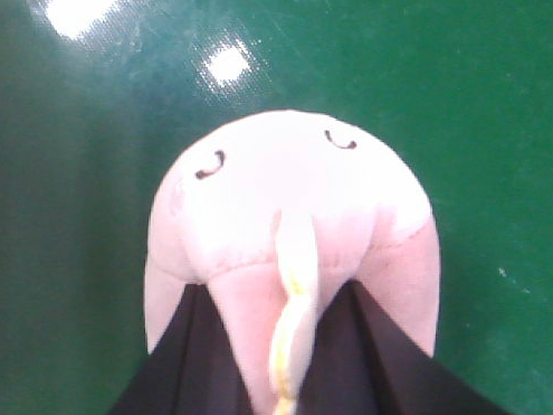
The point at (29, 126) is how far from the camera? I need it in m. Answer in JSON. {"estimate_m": 0.189}
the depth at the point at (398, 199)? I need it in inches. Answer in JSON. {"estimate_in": 4.5}
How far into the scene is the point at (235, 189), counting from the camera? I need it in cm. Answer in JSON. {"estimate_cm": 10.5}
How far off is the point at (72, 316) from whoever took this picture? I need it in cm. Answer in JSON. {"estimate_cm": 18.1}
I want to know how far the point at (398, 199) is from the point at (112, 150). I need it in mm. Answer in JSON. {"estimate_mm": 111}
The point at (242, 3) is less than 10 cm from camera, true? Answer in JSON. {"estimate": false}
